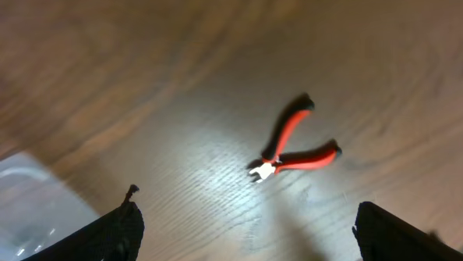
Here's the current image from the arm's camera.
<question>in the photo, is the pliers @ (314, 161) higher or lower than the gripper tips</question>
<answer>Higher</answer>
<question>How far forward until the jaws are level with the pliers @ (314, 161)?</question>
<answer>Roughly 17.5 centimeters</answer>
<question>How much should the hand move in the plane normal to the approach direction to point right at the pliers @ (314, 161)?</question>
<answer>7.5 centimeters to the right, 8.0 centimeters down</answer>
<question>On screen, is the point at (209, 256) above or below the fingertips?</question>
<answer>Below</answer>
